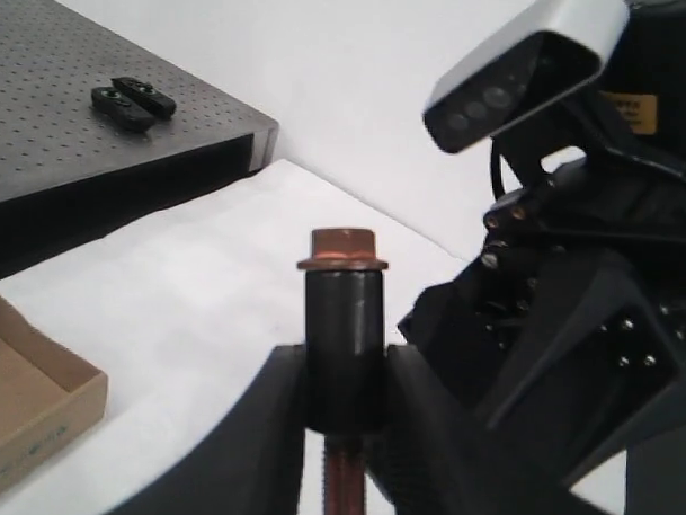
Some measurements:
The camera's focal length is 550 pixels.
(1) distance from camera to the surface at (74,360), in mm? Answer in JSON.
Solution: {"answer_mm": 425}
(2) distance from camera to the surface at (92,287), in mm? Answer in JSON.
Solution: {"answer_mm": 550}
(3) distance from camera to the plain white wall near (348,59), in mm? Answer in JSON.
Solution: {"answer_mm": 780}
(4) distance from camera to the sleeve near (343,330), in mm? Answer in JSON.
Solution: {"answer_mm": 111}
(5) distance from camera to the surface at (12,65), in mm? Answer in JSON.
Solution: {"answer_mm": 749}
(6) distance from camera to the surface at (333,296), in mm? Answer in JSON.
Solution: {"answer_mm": 112}
